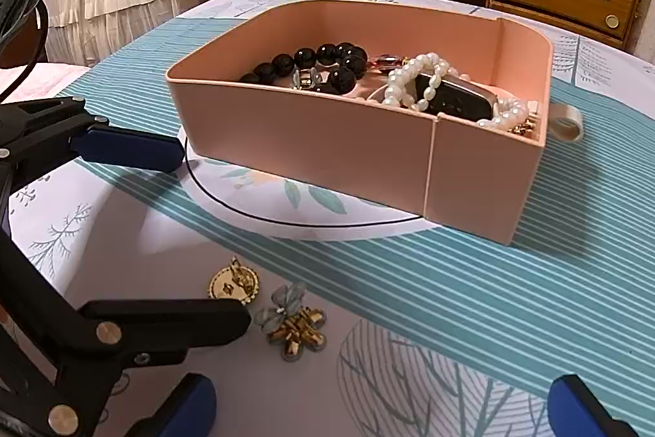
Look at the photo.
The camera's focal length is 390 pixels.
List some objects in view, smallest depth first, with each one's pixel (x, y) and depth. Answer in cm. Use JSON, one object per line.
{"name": "pink plastic box", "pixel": [456, 173], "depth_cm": 13.2}
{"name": "white pearl bracelet", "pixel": [510, 113], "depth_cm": 14.6}
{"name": "black bead bracelet", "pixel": [331, 68], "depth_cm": 23.4}

